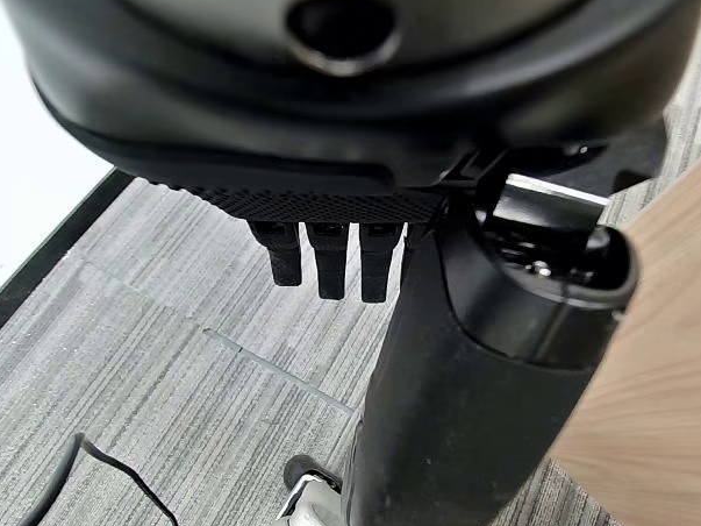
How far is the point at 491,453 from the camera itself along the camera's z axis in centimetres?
6.4

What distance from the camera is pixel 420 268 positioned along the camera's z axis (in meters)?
0.066

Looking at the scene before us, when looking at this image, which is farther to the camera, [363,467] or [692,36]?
[363,467]

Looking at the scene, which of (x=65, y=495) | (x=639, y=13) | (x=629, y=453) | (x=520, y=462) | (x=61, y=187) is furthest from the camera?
(x=61, y=187)

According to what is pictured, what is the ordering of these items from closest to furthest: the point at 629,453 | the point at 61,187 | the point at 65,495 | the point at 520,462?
the point at 520,462
the point at 629,453
the point at 65,495
the point at 61,187

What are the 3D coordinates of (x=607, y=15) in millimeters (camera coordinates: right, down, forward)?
(30, -28, 41)

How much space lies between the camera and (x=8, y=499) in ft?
1.728

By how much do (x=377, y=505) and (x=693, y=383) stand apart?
0.781ft

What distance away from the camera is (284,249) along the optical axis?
0.512ft

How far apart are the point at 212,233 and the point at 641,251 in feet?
2.192

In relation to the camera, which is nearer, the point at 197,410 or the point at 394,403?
the point at 394,403

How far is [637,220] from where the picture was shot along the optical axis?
0.196m

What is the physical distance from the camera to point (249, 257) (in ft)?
2.239

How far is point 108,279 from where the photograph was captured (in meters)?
0.663

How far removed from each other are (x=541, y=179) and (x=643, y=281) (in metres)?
0.197

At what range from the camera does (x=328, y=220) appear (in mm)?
96

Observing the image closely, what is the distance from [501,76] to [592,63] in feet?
0.036

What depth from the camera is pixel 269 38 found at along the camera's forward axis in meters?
0.045

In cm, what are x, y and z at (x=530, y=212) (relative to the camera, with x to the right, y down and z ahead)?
(3.0, -0.8, 5.9)

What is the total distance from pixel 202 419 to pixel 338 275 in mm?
512

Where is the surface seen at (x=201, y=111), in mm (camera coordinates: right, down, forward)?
(-20, -21, 51)

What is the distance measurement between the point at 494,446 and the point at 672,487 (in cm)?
38.3

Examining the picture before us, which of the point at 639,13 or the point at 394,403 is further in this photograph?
the point at 394,403
